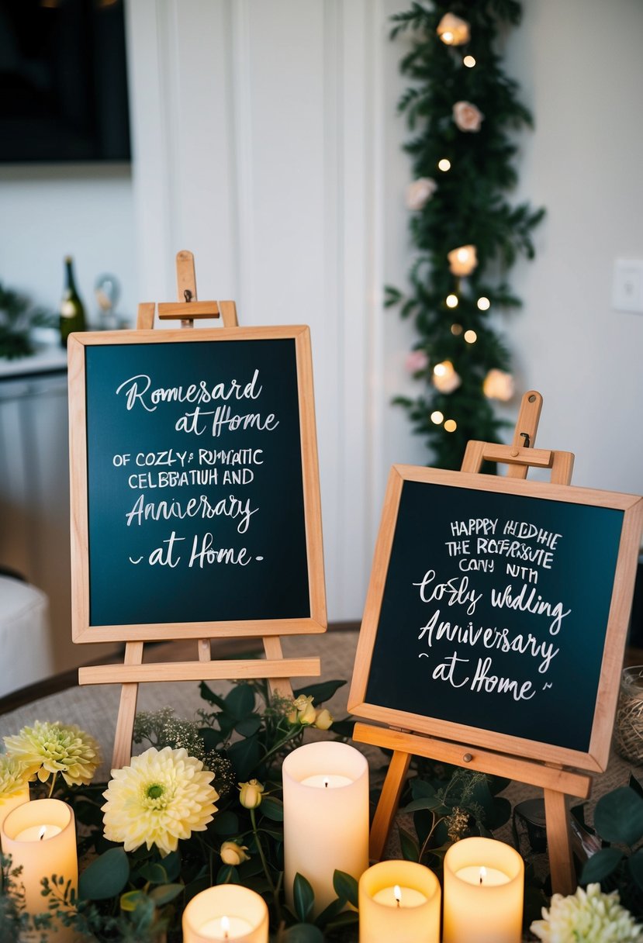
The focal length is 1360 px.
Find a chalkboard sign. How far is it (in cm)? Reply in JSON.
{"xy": [193, 485], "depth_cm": 142.8}
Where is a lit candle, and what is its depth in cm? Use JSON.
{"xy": [323, 816], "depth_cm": 117.3}
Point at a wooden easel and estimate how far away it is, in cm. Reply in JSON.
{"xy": [202, 664], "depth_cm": 139.7}
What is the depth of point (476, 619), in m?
1.301
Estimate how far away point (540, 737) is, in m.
1.256
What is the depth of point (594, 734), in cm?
123.2
